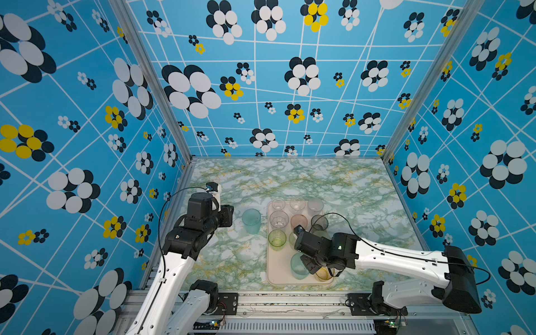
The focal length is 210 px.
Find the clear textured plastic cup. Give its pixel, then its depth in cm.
(313, 204), 93.7 cm
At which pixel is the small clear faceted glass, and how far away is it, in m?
(297, 204), 0.881 m
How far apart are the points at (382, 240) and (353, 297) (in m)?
0.287
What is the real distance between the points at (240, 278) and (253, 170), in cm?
56.3
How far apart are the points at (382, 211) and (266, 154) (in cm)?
70.5
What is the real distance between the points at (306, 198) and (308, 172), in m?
0.180
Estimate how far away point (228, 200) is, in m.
1.043
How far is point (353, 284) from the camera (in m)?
0.798
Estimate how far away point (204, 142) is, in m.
1.200
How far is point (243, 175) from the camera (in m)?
1.152
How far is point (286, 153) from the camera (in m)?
1.250
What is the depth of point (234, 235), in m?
0.927
